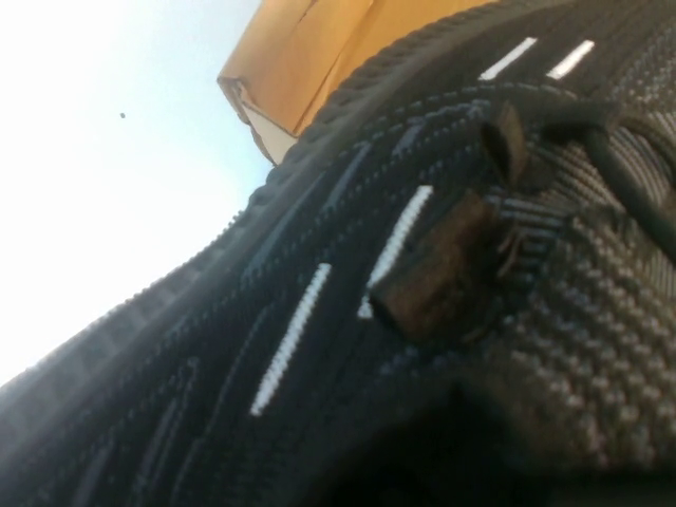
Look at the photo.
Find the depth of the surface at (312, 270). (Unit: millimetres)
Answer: approximately 105 millimetres
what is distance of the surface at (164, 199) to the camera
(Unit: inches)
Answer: approximately 15 inches
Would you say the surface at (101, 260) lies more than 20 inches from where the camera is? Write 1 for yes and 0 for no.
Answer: 0
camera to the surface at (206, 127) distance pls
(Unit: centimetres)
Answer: approximately 37 centimetres
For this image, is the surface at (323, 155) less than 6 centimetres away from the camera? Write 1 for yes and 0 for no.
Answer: 0
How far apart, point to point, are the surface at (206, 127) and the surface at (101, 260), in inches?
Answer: approximately 4 inches
